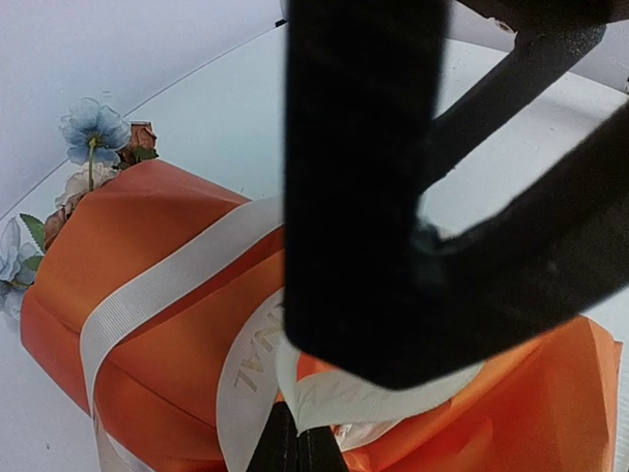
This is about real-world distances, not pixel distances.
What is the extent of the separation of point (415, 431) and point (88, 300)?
0.145 m

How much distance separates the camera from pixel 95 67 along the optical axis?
0.447m

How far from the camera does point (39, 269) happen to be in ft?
0.401

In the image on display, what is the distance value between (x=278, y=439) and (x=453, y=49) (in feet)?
1.992

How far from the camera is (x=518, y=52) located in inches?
2.74

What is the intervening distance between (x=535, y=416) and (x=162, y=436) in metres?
0.165

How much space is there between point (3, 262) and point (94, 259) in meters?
0.145

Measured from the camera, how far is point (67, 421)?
0.626 feet

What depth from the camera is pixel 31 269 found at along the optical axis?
197 millimetres

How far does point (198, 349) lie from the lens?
0.110m

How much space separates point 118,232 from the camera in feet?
0.483

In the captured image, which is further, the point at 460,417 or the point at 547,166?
the point at 547,166

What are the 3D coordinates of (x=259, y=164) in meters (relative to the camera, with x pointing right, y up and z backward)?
(-0.055, 0.073, -0.349)

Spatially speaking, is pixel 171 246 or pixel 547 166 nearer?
pixel 171 246

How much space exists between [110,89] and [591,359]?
2.170ft

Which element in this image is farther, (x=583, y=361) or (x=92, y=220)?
(x=92, y=220)

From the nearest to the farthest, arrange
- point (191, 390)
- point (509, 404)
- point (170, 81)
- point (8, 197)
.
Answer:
point (191, 390), point (509, 404), point (8, 197), point (170, 81)

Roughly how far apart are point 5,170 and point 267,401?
56.3 centimetres

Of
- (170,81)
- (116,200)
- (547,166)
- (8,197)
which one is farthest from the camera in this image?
(170,81)

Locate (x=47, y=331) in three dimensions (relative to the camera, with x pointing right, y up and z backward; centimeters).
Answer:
(-14.3, -5.2, -14.6)

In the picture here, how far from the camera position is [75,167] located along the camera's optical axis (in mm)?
421

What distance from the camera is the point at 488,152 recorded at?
317 mm

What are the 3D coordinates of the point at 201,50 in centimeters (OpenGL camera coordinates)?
(-21.9, 36.5, -60.2)
